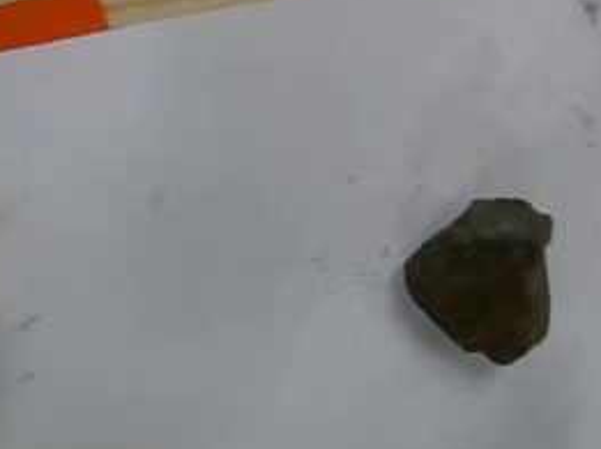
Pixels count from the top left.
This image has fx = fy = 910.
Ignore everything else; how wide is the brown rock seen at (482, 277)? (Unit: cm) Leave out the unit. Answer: 2.5
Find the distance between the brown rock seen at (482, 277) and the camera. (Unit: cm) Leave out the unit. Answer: 14.7
